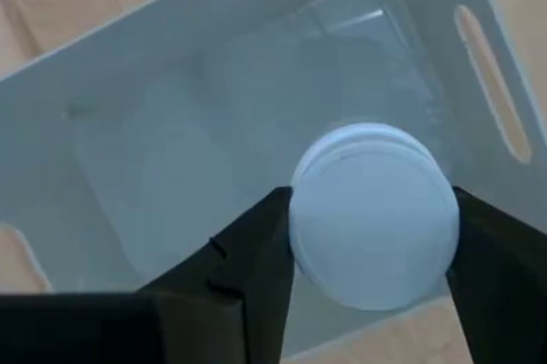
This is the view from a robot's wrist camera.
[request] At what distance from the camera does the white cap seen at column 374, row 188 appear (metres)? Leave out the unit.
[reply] 0.087
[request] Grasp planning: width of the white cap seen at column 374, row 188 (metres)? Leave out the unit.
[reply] 0.034
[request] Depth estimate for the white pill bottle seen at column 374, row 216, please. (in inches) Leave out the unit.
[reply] 3.4
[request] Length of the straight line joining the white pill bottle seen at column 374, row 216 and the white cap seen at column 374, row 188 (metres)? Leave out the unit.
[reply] 0.005
